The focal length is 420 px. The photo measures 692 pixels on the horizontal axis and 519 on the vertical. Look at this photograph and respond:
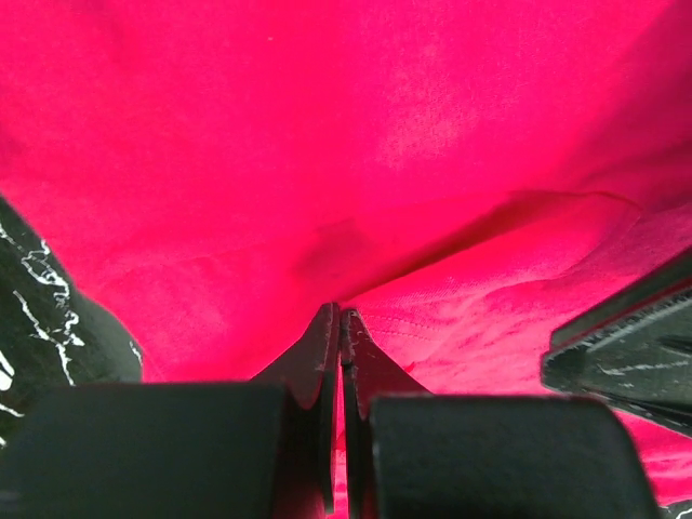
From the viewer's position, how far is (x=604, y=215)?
159 mm

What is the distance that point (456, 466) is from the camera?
0.099 feet

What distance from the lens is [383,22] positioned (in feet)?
0.408

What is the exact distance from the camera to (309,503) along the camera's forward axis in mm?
61

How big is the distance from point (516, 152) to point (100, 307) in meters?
0.177

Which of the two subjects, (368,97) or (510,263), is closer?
(368,97)

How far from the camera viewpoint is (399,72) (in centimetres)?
13.3

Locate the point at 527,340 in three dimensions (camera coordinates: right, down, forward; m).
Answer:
(0.081, 0.035, 0.190)

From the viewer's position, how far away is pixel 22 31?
117mm

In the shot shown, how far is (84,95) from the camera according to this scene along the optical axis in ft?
0.418

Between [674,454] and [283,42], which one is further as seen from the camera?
[674,454]

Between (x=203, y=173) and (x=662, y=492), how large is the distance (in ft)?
1.004

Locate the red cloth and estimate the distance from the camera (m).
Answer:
[325,130], 0.140 m

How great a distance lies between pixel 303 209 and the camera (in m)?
0.154

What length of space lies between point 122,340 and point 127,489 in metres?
0.178

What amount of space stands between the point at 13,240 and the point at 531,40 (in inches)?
7.81

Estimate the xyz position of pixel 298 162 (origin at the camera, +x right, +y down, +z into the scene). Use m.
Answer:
(-0.017, -0.035, 0.145)

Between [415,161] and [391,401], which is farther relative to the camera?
[415,161]
